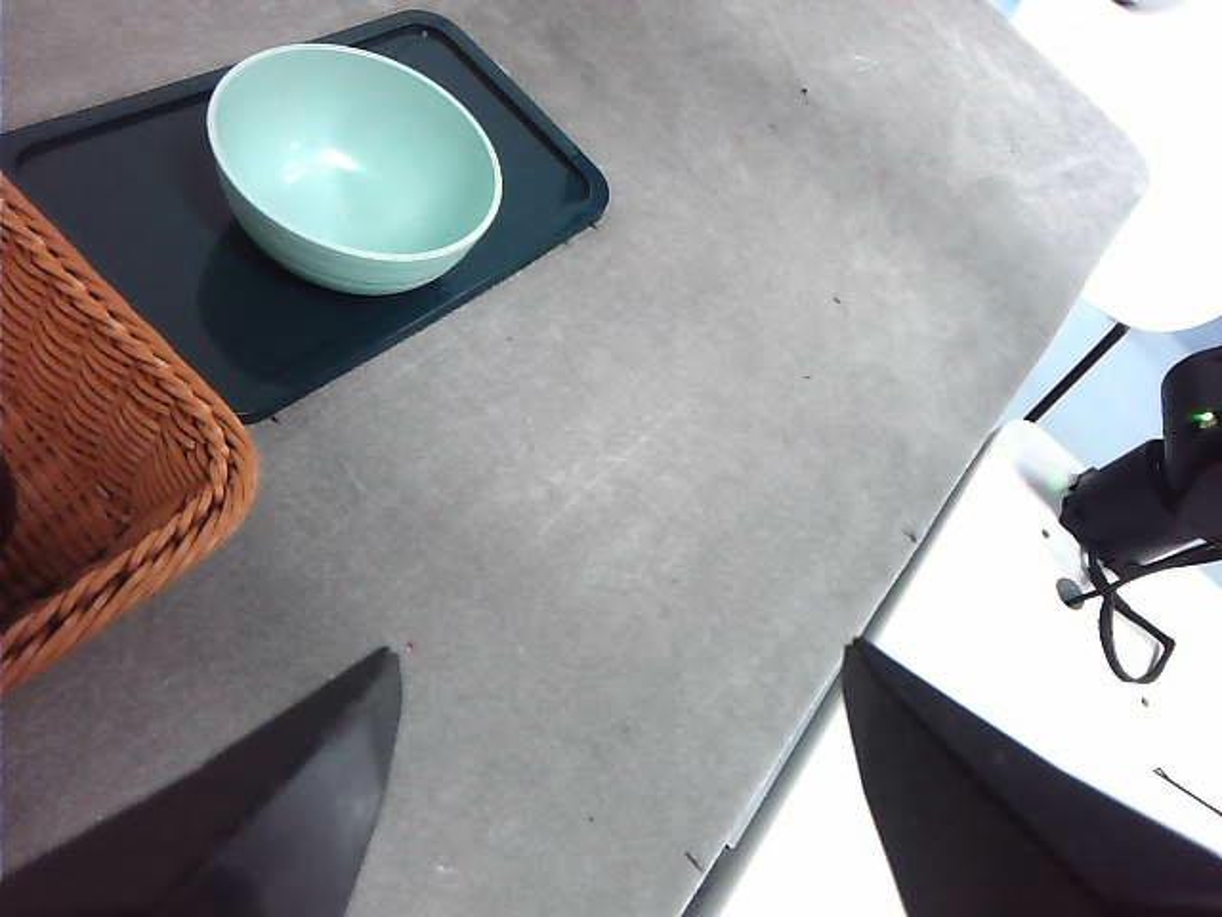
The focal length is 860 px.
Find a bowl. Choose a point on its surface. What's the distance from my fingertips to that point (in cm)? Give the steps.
Where the fingertips would meet: pixel (632, 667), depth ≈ 12.3 cm
Bowl: pixel (358, 172), depth ≈ 43.1 cm
Ahead = object depth - fingertip depth = 43.1 - 12.3 = 30.8 cm
Right of the fingertips ≈ -13.3 cm
Down from the fingertips ≈ -17.2 cm
Straight-line distance = √(ahead² + right² + down²) = √(30.8² + (-13.3)² + (-17.2)²) = 37.7 cm
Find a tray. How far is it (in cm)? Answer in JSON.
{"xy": [121, 172], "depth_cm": 38.5}
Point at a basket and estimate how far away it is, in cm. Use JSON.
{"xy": [134, 467], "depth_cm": 30.3}
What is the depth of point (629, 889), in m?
0.331
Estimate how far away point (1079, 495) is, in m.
0.532
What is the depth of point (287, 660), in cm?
32.0
